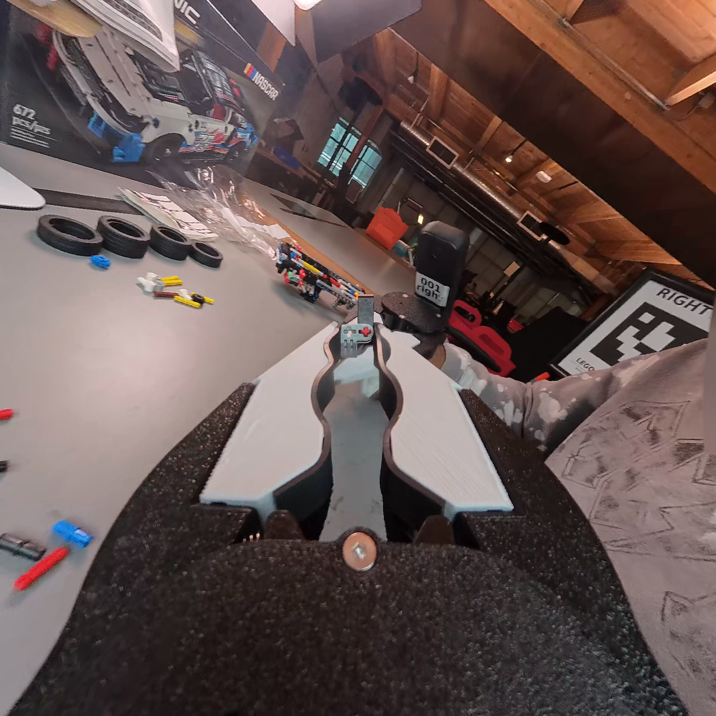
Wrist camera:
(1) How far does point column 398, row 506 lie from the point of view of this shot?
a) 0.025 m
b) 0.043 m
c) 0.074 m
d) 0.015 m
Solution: c)
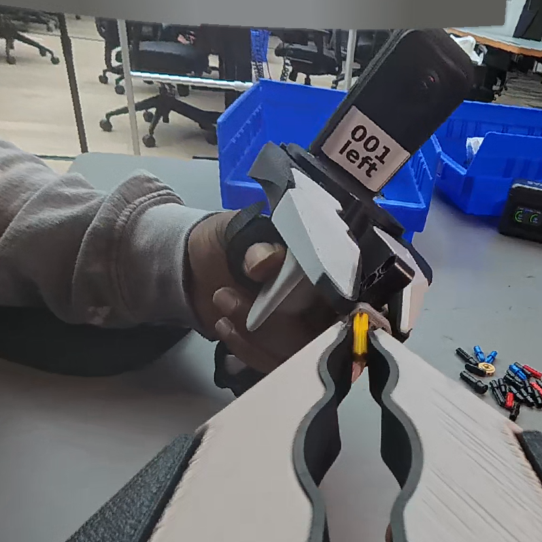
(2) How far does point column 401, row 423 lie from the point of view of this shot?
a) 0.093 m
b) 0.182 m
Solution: a)
